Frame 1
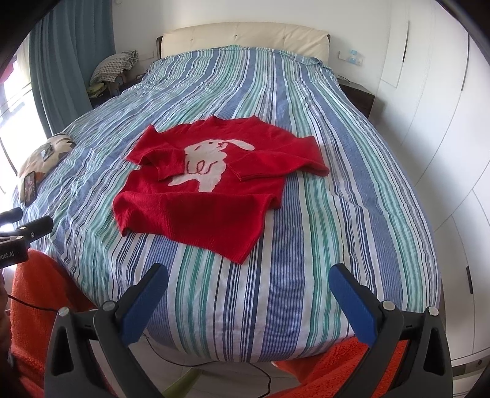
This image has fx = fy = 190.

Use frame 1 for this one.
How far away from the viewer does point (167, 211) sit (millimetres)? 298 mm.
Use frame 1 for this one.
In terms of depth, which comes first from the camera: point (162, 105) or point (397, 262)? Point (397, 262).
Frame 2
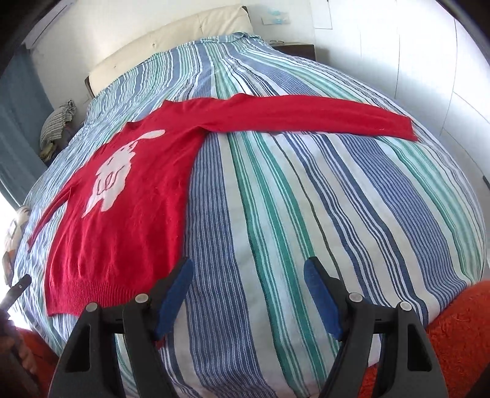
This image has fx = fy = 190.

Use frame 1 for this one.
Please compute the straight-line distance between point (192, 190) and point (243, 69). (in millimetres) 1200 mm.
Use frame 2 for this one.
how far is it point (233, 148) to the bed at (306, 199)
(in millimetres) 126 mm.
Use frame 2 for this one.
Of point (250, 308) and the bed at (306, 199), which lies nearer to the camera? Point (250, 308).
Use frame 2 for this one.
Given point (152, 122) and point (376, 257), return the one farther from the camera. Point (152, 122).
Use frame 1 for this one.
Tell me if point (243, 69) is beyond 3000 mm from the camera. No.
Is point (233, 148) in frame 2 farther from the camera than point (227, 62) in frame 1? No.
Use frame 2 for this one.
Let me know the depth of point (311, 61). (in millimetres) 427 mm.
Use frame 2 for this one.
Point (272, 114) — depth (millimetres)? 251 mm.
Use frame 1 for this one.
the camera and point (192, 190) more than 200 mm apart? Yes.
